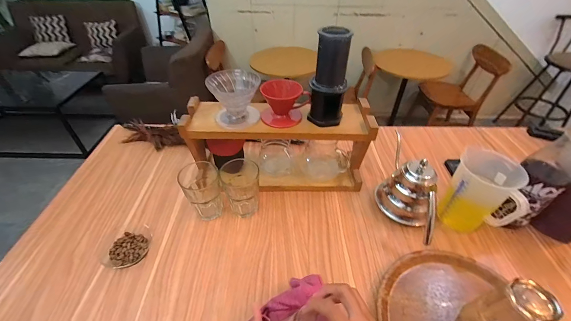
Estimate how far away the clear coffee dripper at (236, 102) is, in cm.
59.4
